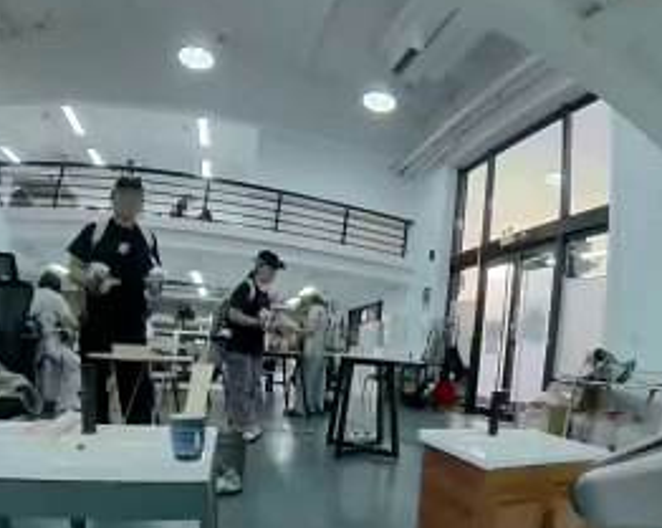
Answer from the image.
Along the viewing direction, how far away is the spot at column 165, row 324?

Approximately 6.405 meters.

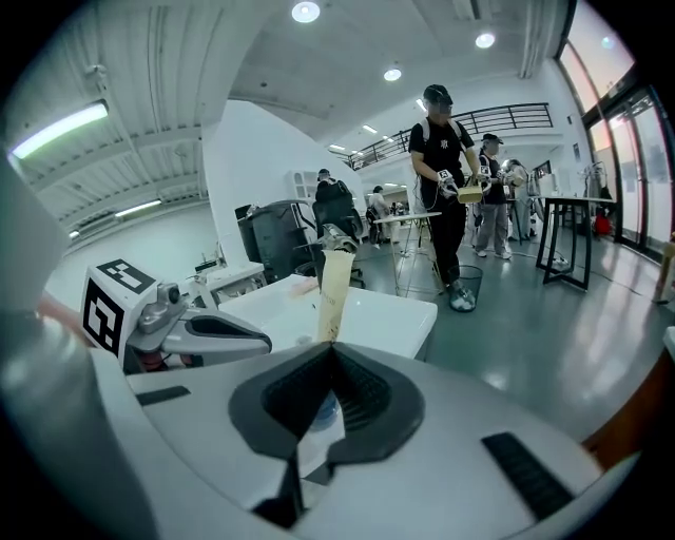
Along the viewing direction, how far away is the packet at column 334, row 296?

Approximately 0.138 meters.

